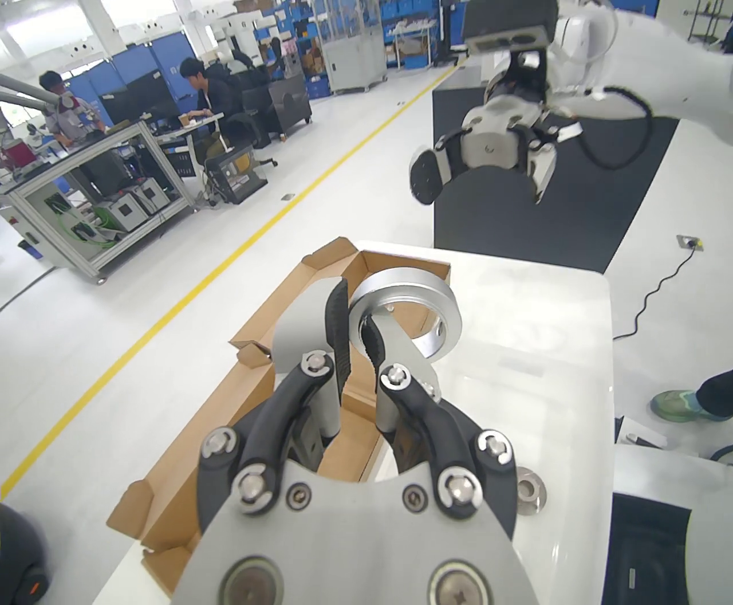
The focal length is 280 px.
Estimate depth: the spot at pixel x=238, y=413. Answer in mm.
Its depth is about 446 millimetres.

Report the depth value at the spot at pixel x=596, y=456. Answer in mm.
I'd estimate 348 millimetres.

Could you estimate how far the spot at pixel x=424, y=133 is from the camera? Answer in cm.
Estimated at 310.1 centimetres.

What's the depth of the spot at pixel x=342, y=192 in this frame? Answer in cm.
It's 253.7 centimetres away.

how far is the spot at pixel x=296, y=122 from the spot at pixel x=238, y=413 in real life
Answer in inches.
roughly 184.8 inches

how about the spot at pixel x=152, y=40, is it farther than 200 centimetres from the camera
Yep

